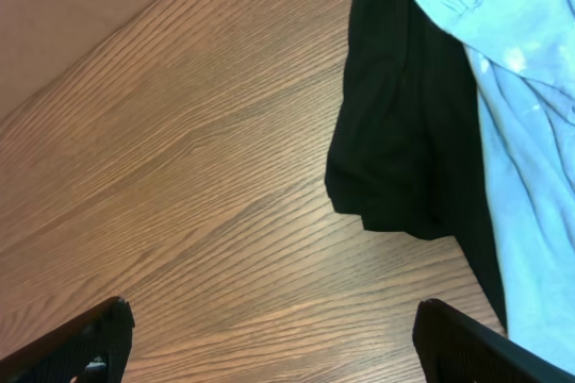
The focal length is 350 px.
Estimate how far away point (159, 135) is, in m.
0.404
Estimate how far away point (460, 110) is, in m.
0.286
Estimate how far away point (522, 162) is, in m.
0.268
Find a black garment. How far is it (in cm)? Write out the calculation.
Pixel: (405, 173)
Edge pixels: (326, 176), (481, 155)
Size in the image = sqrt((481 - 326)^2 + (176 - 155)^2) = 156 px
Actual size: about 13.2 cm
Distance from the camera = focal length * actual size / size in the image = 350 * 13.2 / 156 = 29.6 cm
